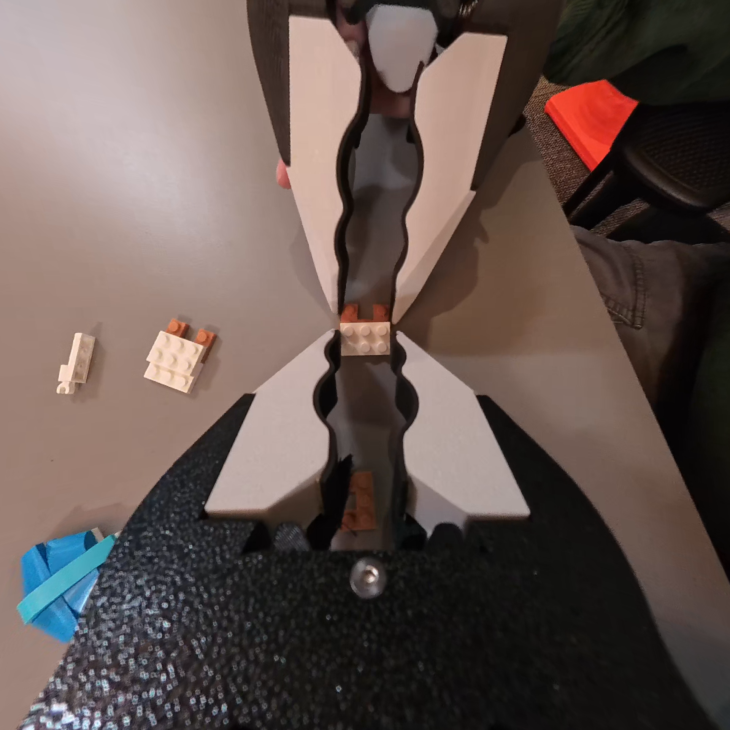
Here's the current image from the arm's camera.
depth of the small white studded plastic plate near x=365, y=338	15 cm
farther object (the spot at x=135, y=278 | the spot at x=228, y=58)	The spot at x=228, y=58
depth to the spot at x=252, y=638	4 cm
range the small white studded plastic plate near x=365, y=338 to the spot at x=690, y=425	24 cm
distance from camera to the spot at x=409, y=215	12 cm
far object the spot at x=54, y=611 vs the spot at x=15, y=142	The spot at x=15, y=142
